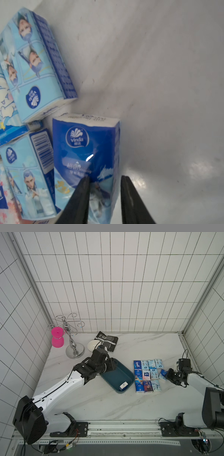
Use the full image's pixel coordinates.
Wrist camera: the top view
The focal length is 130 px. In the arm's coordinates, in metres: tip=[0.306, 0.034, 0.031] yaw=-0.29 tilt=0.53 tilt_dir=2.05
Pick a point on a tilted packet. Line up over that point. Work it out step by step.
Tilted packet: pixel (86, 147)
Spot straight below the gripper: (105, 183)
Offset right in the image ≈ -0.007 m
Offset up in the image ≈ 0.030 m
Image right, in the arm's axes = (cos(yaw), sin(yaw)) = (cos(-0.29), sin(-0.29)) = (0.958, -0.286)
Image up, in the arm's axes = (-sin(yaw), cos(yaw)) = (0.286, 0.958)
Move = offset right × image right + offset up × image up = -0.007 × (0.958, -0.286) + 0.030 × (0.286, 0.958) = (0.002, 0.031) m
New position = tip + move = (0.306, 0.034) + (0.002, 0.031) = (0.308, 0.065) m
Length of the move = √(0.002² + 0.031²) = 0.031 m
Lined up before the move (within 0.02 m)? 0.031 ≥ 0.02, so no
